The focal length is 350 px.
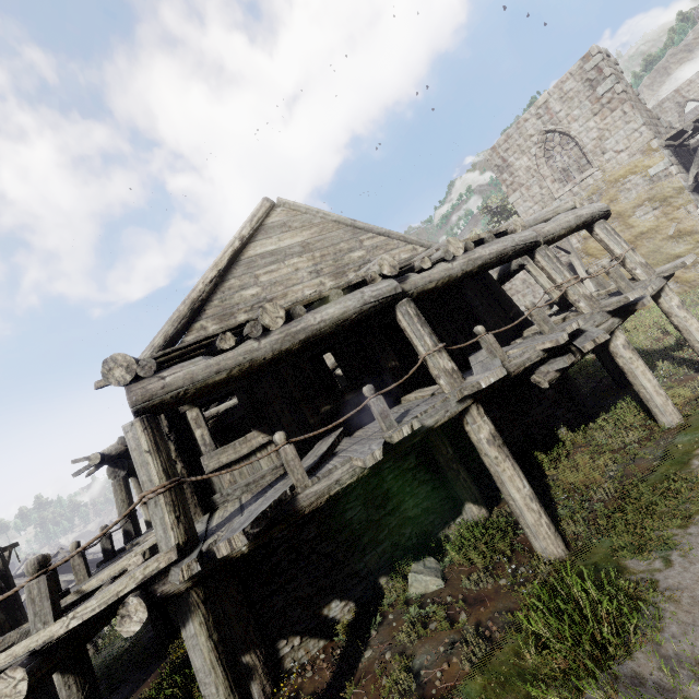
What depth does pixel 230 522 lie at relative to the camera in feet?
15.3

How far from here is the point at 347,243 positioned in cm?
931

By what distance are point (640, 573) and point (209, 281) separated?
865 centimetres

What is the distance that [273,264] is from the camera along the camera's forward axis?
8.55 m

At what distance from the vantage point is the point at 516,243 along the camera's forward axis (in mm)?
7699

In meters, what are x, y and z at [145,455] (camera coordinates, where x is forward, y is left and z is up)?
(4.38, 2.55, -1.33)

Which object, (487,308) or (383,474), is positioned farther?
(487,308)

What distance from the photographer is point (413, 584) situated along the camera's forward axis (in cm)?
614

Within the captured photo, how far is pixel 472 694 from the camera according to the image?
3848mm

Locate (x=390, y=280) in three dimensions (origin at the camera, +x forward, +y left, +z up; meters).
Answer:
(6.28, -0.74, 1.25)

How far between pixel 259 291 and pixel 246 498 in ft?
15.0

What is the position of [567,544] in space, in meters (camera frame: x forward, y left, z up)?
(5.50, -3.43, -3.07)

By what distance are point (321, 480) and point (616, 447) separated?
258 inches

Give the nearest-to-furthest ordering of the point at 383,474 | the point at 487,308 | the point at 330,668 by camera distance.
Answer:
the point at 330,668, the point at 383,474, the point at 487,308

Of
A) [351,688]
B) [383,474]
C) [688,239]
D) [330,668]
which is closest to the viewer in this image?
[351,688]

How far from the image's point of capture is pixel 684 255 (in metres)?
15.0

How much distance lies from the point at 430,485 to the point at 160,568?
5240 millimetres

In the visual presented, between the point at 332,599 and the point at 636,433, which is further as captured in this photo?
the point at 636,433

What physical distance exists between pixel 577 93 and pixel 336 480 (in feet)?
67.0

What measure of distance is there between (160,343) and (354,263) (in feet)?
16.3

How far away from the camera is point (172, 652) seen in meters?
8.38

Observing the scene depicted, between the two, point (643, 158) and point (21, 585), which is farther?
point (643, 158)

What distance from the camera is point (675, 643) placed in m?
3.25
